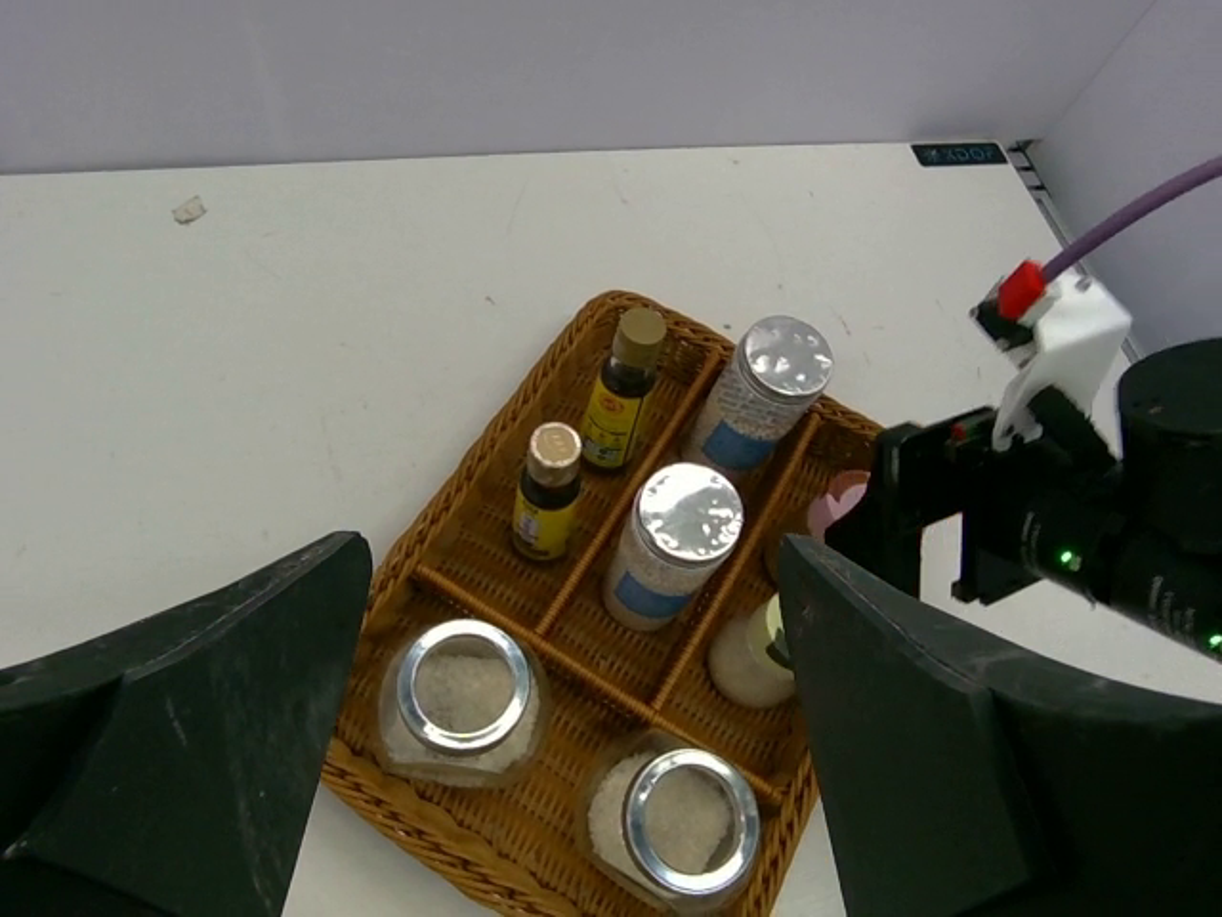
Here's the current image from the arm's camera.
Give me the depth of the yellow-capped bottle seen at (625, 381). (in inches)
18.5
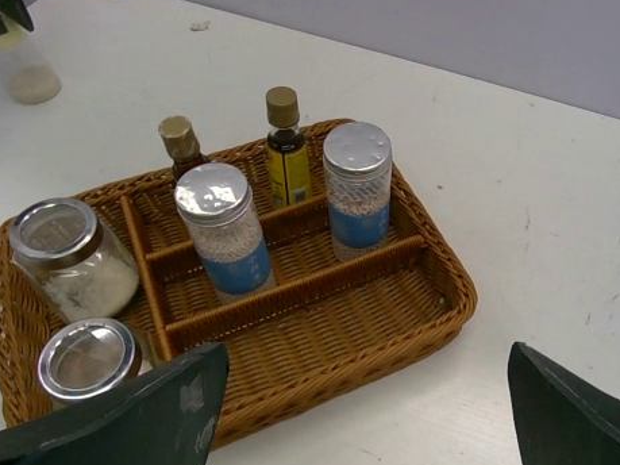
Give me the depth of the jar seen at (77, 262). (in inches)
17.4
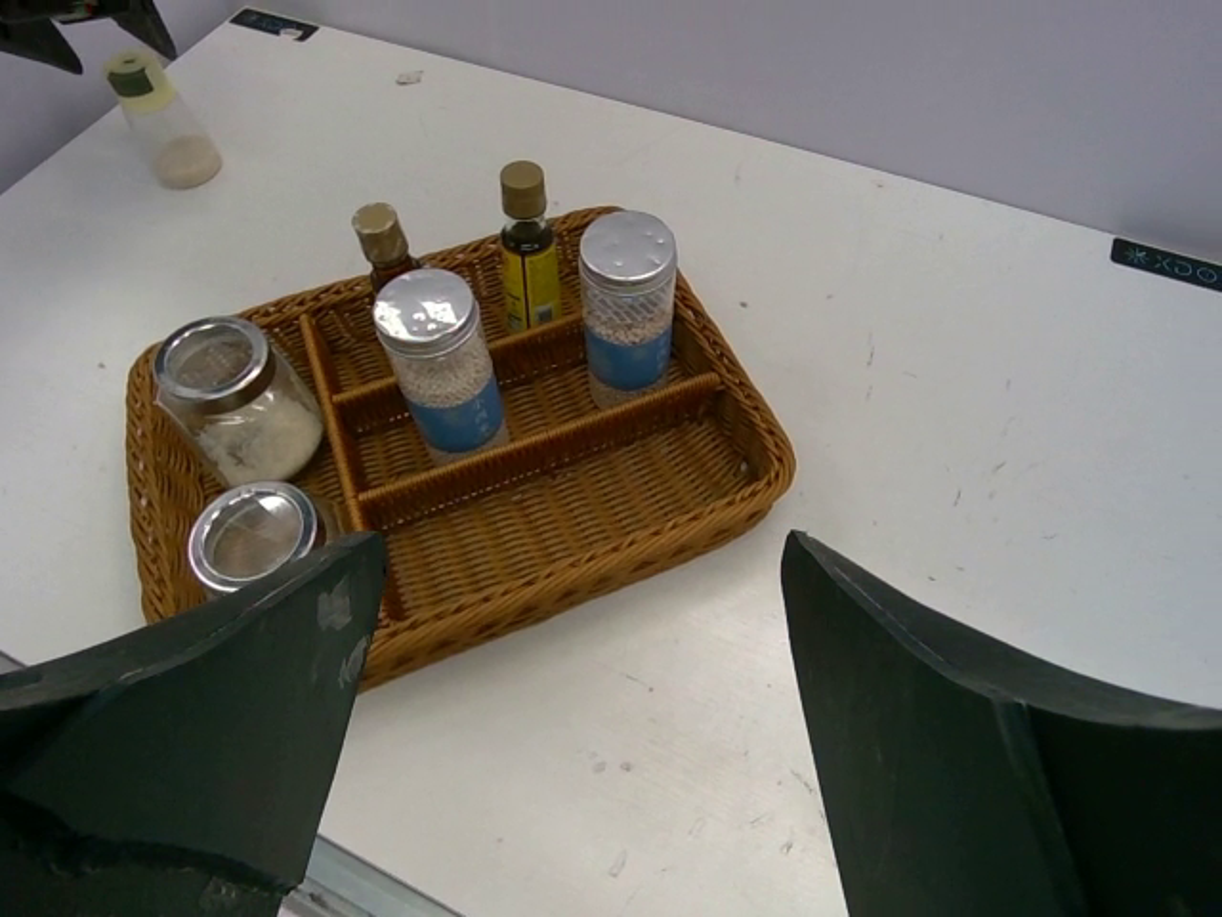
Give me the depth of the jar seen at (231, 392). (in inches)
17.6
